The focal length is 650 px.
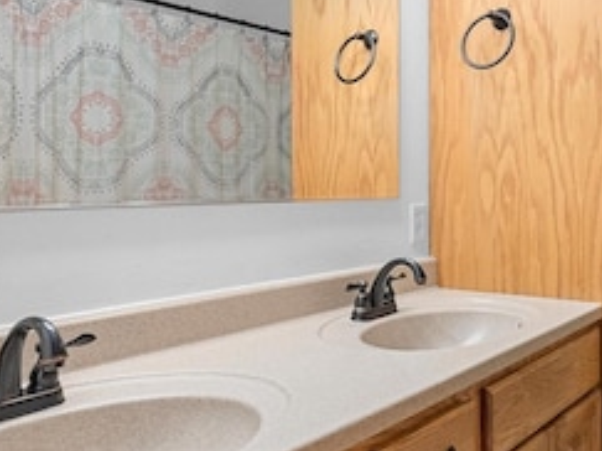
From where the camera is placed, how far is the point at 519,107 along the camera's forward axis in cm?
165

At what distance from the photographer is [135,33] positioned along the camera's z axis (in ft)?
4.44

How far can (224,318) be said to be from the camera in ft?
4.56

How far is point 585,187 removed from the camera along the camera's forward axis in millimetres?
1522

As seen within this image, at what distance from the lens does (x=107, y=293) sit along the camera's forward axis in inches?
50.6

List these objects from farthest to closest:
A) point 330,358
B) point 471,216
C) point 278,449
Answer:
point 471,216
point 330,358
point 278,449

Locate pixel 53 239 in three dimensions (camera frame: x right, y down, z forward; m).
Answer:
(-0.38, 0.02, 1.23)

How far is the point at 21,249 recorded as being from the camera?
1.19m

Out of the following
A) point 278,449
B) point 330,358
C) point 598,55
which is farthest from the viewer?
point 598,55

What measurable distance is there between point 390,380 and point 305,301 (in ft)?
1.83

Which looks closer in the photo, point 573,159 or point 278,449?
point 278,449

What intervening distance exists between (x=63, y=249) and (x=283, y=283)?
462 millimetres

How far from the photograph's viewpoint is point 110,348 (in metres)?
1.24

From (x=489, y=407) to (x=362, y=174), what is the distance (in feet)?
2.57

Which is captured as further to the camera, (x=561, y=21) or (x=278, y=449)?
(x=561, y=21)

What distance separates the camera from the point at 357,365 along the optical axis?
1102 millimetres

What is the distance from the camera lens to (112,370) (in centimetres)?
119

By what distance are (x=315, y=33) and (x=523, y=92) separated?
1.83ft

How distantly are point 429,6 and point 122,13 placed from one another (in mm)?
910

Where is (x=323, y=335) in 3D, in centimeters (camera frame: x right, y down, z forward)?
(6, 22, 136)

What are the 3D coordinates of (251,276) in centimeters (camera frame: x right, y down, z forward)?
(-9, 11, 151)

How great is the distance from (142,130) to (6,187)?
0.85 ft
